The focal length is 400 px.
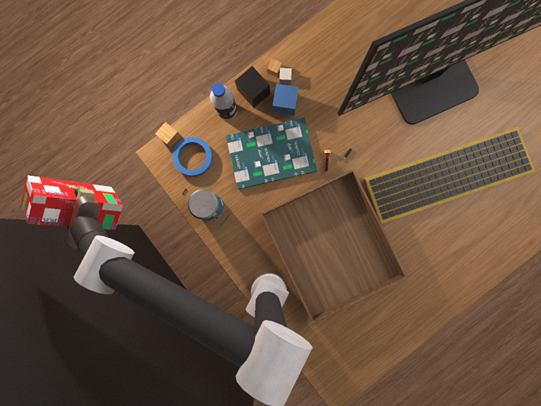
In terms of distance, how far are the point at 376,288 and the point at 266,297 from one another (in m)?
0.359

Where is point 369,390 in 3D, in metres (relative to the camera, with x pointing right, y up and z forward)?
(0.442, -0.835, 1.796)

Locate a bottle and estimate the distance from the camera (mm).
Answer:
(223, 101), 973 mm

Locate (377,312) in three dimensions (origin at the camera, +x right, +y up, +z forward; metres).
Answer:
(0.281, -0.288, 1.059)

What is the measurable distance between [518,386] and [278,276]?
1448mm

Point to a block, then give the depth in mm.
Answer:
(285, 76), 1078 mm

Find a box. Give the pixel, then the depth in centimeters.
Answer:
(252, 86), 104.0 centimeters

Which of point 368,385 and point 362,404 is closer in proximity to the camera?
point 368,385

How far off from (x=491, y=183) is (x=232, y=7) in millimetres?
1465

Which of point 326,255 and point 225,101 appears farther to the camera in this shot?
point 326,255

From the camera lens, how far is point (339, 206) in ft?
3.538

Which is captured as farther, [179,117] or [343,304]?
[179,117]

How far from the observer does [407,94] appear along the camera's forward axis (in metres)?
1.089

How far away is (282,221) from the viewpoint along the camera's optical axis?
107.9 centimetres

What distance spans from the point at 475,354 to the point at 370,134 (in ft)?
4.224

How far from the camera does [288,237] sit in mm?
1075

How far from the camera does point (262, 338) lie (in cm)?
49.6

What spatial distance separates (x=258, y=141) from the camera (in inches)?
42.63

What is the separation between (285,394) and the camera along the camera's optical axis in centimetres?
48.8

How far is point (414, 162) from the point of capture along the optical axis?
1072 millimetres
